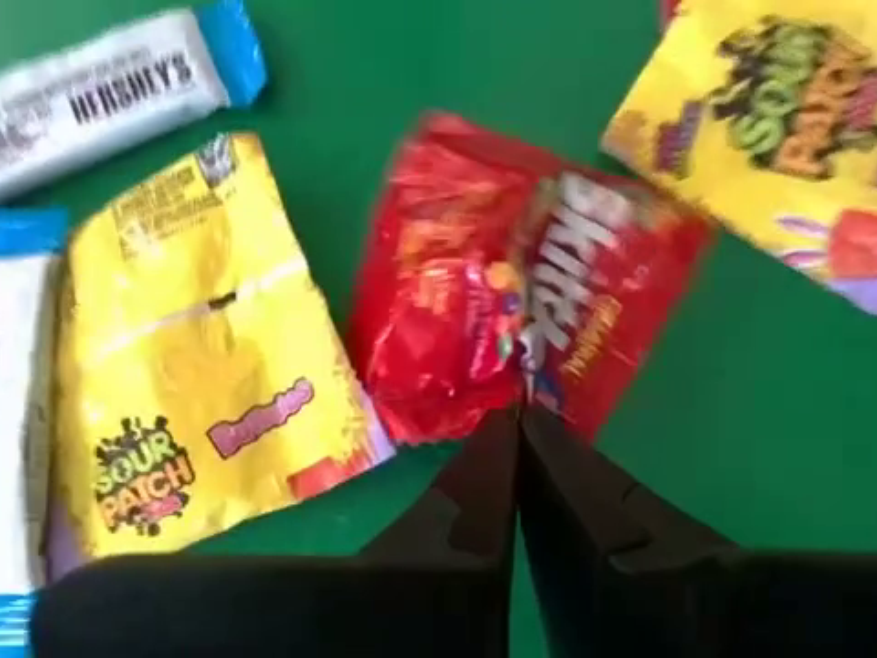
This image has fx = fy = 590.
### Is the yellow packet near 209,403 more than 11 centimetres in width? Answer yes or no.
no

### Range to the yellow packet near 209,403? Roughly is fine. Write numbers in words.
twelve centimetres

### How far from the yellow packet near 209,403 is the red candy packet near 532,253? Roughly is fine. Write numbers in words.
seven centimetres

